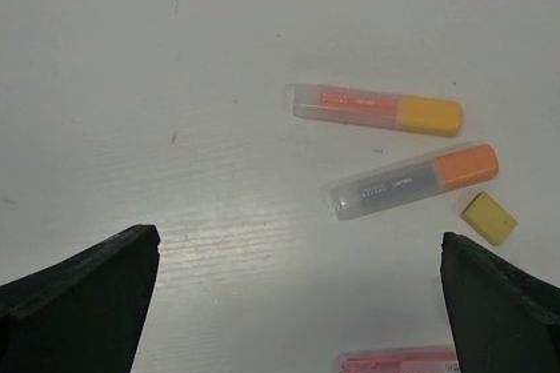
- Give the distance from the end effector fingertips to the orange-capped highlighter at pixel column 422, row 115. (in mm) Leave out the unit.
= 234
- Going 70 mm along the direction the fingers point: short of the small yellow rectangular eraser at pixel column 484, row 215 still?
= Yes.
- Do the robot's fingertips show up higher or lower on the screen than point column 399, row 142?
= Lower.
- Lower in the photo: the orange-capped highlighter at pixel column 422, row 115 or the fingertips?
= The fingertips.
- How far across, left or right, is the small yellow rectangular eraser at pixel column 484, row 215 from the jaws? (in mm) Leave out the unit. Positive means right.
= +119
